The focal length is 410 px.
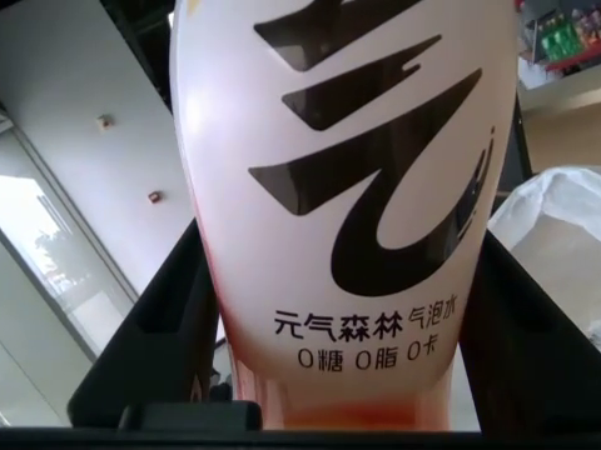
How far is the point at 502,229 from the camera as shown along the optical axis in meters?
0.507

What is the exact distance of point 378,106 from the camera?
6.1 cm

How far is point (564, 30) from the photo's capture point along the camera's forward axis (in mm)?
2024

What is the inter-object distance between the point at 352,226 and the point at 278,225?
0.041 ft

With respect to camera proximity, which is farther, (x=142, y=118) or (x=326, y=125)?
(x=142, y=118)

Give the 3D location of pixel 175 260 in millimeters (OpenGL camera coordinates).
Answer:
(-30, -9, -99)

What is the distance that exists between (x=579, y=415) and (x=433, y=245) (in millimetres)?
35

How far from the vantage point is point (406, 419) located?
93 mm

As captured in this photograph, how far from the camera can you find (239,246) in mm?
75

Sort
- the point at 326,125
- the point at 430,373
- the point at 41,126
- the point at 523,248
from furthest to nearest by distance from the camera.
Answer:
the point at 41,126
the point at 523,248
the point at 430,373
the point at 326,125

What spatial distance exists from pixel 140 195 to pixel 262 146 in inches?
145.07

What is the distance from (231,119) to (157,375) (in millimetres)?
46

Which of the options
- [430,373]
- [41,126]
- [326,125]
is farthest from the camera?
[41,126]

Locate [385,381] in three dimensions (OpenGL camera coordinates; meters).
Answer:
(0.018, -0.033, -0.086)

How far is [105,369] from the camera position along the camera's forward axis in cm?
7.3

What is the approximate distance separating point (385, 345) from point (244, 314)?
29 mm

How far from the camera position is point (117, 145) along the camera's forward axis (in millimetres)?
3422

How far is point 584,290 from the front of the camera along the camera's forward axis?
0.485 meters

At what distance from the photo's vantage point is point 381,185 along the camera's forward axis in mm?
66

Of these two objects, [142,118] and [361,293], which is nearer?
[361,293]

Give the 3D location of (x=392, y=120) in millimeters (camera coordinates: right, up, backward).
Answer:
(14, 16, -62)
